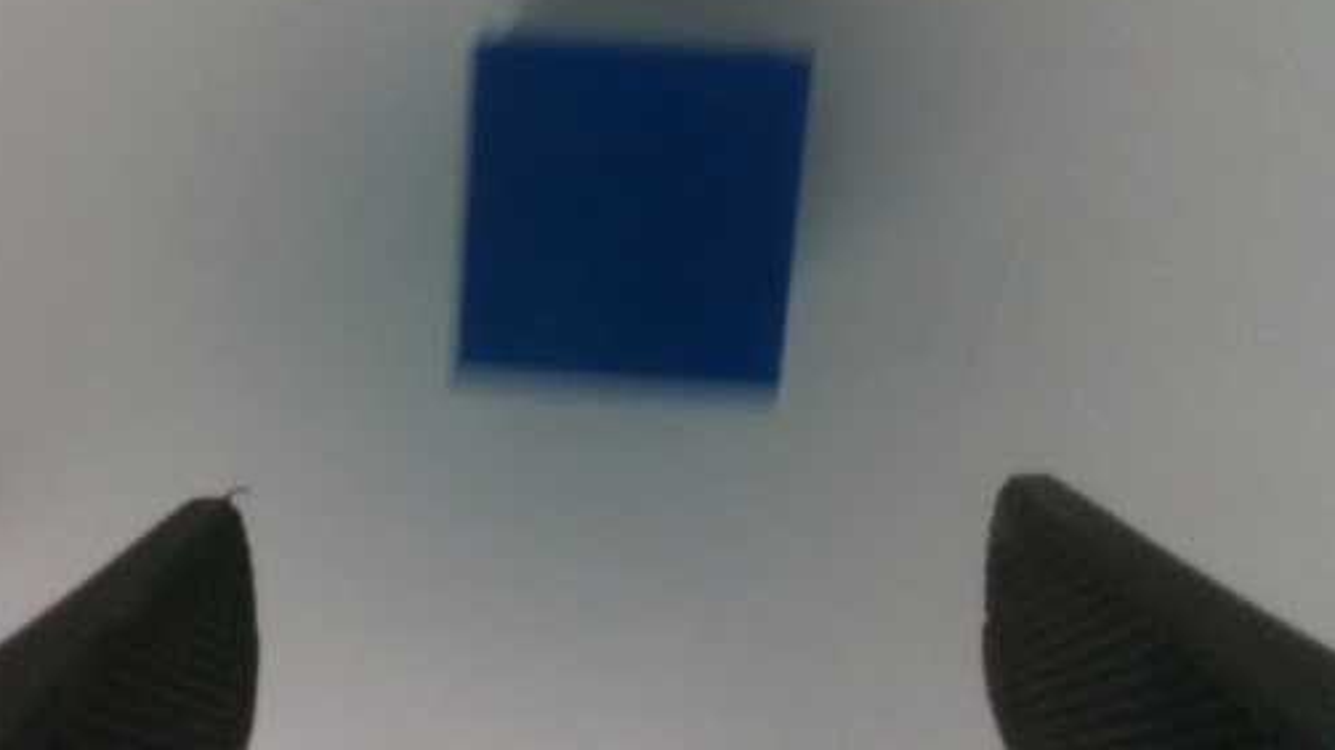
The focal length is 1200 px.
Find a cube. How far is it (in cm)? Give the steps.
Location: (634, 216)
Edges: (616, 380), (643, 41)
Size in pixels = sqrt((643 - 616)^2 + (380 - 41)^2) = 340 px
Real size: about 4.9 cm
Depth = focal length * real size / size in pixels = 1200 * 4.9 / 340 = 17.3 cm
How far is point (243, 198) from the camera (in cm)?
22.4
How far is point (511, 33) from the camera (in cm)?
21.8
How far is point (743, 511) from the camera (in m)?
0.233
